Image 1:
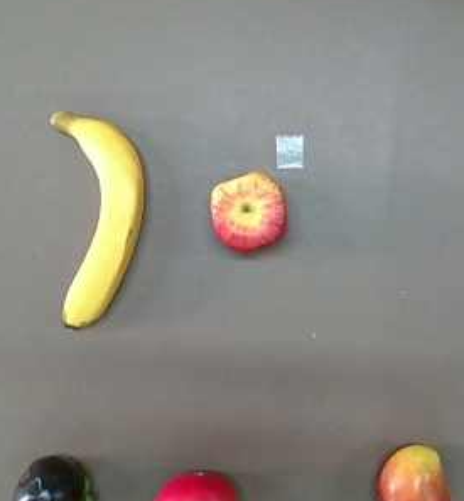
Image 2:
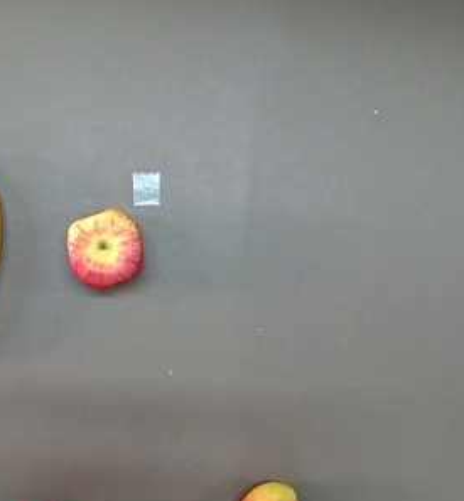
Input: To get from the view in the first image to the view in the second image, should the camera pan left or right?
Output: right
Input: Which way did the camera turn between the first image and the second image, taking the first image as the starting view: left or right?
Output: right
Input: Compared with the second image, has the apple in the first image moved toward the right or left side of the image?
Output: right
